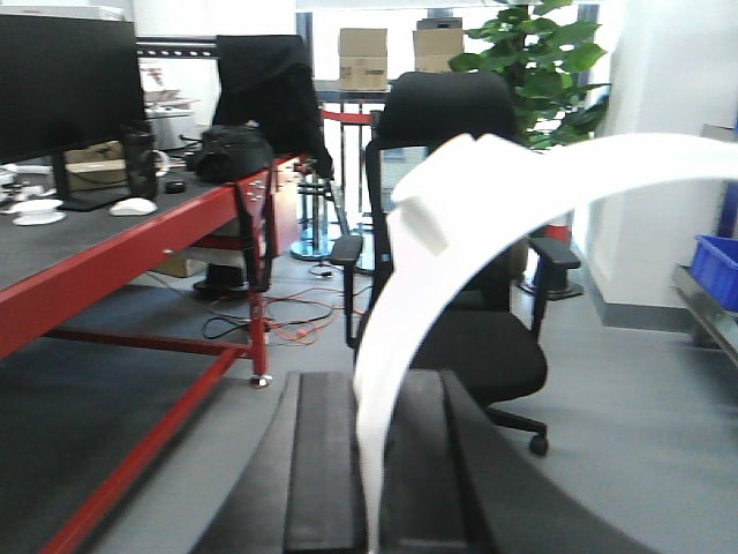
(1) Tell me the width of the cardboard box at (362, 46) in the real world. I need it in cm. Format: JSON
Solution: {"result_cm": 23.2}
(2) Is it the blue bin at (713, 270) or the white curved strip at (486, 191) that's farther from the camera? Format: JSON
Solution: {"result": "blue bin"}
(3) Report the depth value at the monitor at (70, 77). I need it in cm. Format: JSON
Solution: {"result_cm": 142.7}
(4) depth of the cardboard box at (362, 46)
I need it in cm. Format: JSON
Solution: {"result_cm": 273.1}
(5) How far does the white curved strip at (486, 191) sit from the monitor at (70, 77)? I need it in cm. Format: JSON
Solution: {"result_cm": 158.1}
